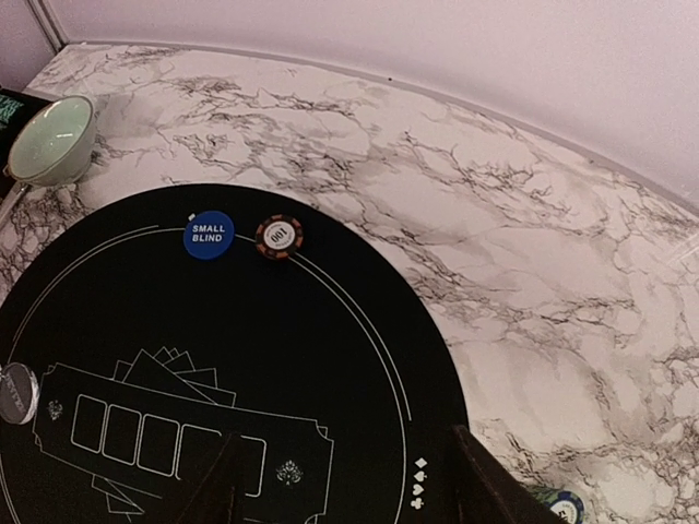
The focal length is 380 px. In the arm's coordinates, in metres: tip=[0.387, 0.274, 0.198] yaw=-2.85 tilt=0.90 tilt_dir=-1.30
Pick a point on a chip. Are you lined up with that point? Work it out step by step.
Chip: pixel (280, 234)
Going straight down, the gripper lands at: (338, 436)
Offset right in the image ≈ -0.048 m
Offset up in the image ≈ 0.161 m
Image right, in the arm's axes = (cos(yaw), sin(yaw)) = (cos(-2.85), sin(-2.85)) = (-0.958, -0.287)
Image up, in the arm's axes = (-sin(yaw), cos(yaw)) = (0.287, -0.958)
Move = offset right × image right + offset up × image up = -0.048 × (-0.958, -0.287) + 0.161 × (0.287, -0.958) = (0.092, -0.140) m
Target = tip + move = (0.387, 0.274) + (0.092, -0.140) = (0.479, 0.134) m
Length of the move = √(0.092² + (-0.140)²) = 0.168 m
Lined up (within 0.02 m)? 0.168 ≥ 0.02, so no
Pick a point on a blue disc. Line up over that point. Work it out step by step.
Blue disc: pixel (210, 231)
Going straight down, the gripper lands at: (338, 436)
Offset right in the image ≈ -0.113 m
Offset up in the image ≈ 0.171 m
Image right, in the arm's axes = (cos(yaw), sin(yaw)) = (cos(-2.85), sin(-2.85)) = (-0.958, -0.287)
Image up, in the arm's axes = (-sin(yaw), cos(yaw)) = (0.287, -0.958)
Move = offset right × image right + offset up × image up = -0.113 × (-0.958, -0.287) + 0.171 × (0.287, -0.958) = (0.157, -0.131) m
Target = tip + move = (0.387, 0.274) + (0.157, -0.131) = (0.544, 0.143) m
Length of the move = √(0.157² + (-0.131)²) = 0.204 m
Lined up to begin with (within 0.02 m)? 0.204 ≥ 0.02, so no
